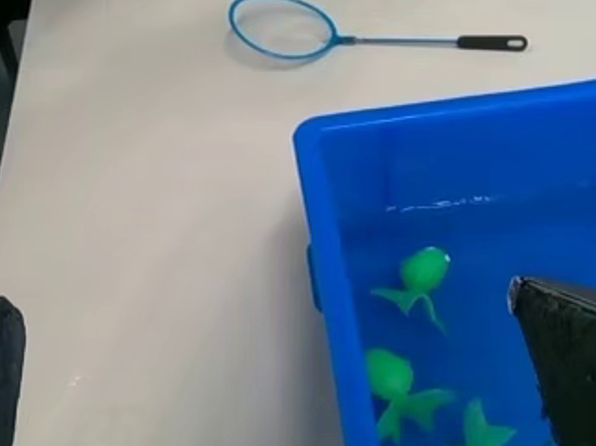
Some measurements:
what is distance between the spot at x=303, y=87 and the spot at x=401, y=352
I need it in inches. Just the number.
7.9
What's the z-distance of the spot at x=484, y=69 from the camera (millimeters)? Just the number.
444
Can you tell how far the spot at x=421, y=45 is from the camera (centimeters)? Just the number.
46.6
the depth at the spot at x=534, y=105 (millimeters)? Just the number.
303
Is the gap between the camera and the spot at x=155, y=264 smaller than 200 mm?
no
